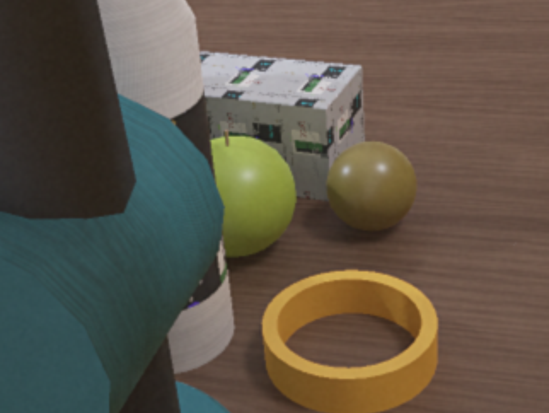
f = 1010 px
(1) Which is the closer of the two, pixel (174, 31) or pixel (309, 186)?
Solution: Closer: pixel (174, 31)
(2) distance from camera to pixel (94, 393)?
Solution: 0.332 m, roughly.
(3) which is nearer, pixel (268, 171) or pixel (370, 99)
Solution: I'd say pixel (268, 171).
